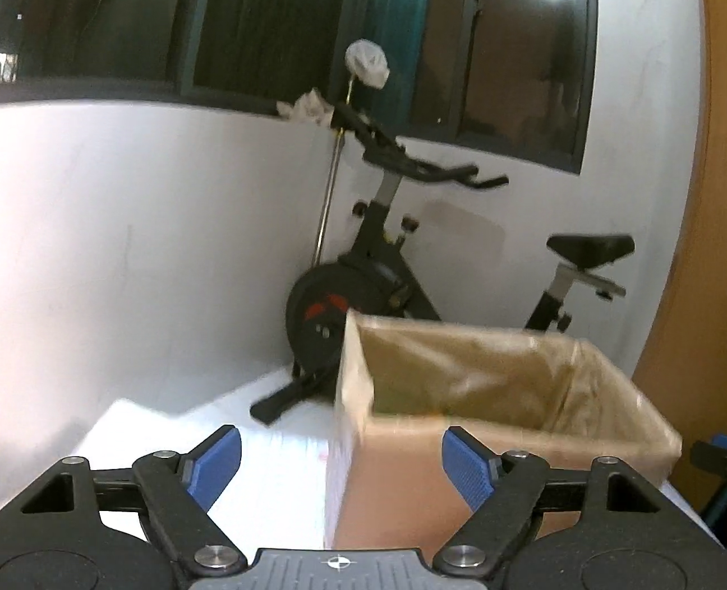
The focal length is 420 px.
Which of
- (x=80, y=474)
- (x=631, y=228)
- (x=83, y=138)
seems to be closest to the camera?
(x=80, y=474)

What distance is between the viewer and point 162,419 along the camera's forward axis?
547 millimetres

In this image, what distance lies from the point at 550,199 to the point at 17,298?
1505 mm

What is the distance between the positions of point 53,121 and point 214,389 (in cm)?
102.6

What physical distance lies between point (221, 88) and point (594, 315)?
140.5cm

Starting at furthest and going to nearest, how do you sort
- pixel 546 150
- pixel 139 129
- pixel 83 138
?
pixel 546 150 → pixel 139 129 → pixel 83 138

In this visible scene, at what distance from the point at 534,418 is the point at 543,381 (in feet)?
0.165

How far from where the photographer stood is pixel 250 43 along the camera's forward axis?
1.249m

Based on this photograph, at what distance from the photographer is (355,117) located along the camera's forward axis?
1.186m

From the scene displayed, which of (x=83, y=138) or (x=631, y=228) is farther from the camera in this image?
(x=631, y=228)

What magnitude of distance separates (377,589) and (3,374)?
1.090 meters

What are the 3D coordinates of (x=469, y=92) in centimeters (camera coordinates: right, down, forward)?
(40.1, -76.7, 142.4)

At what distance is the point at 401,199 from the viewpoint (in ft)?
5.013

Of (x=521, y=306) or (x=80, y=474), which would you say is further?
(x=521, y=306)

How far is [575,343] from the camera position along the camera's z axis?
1.510 feet

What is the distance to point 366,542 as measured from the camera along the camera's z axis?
28.4 cm

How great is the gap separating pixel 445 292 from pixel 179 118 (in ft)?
3.427

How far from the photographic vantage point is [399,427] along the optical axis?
0.852ft

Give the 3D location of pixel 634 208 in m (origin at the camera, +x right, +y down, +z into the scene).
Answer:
(0.833, -0.285, 1.088)

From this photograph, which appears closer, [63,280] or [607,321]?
[63,280]

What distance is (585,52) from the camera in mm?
1094

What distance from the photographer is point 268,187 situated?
1.359 m

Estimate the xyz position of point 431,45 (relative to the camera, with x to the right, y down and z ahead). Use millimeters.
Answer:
(287, -1027, 1499)
